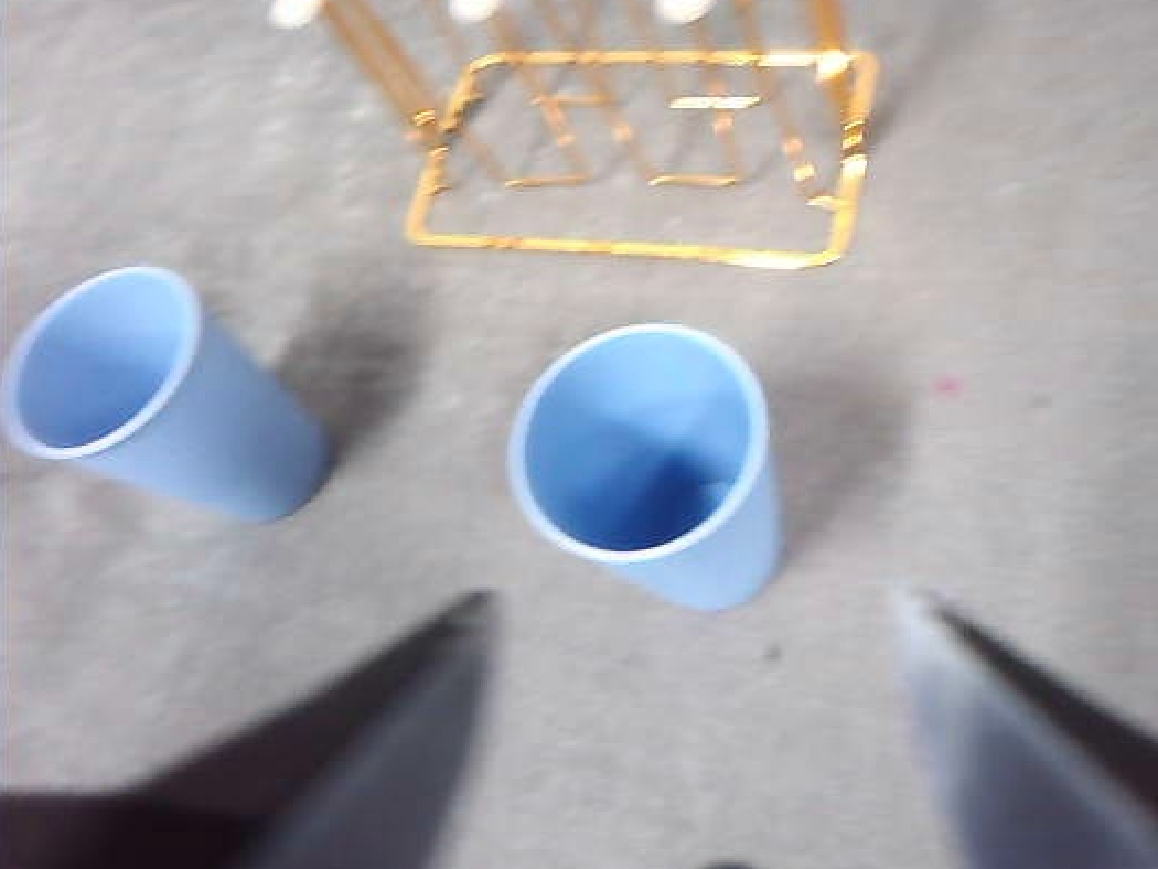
The width across the blue cup at (129, 387) works out to 7.5 cm.
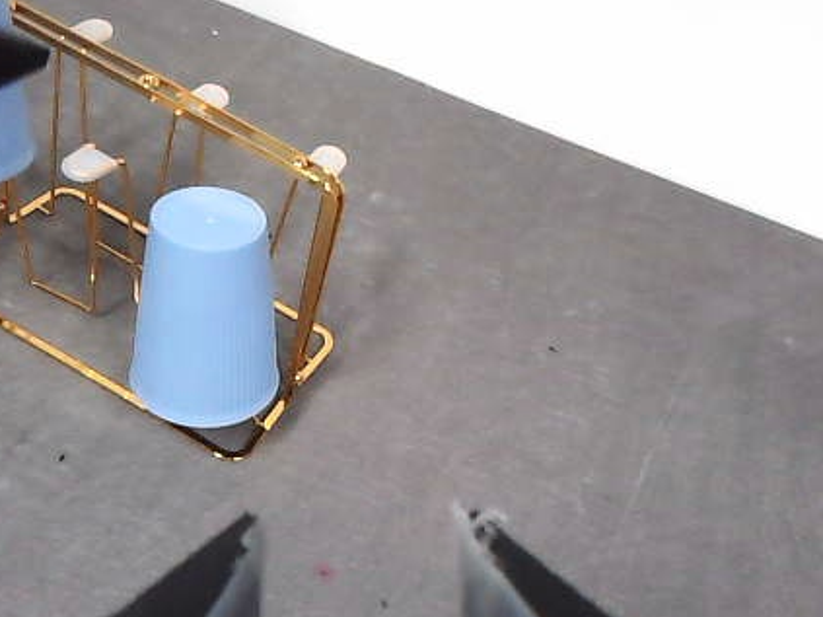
The width across the blue ribbed cup at (207, 347) works out to 6.6 cm.
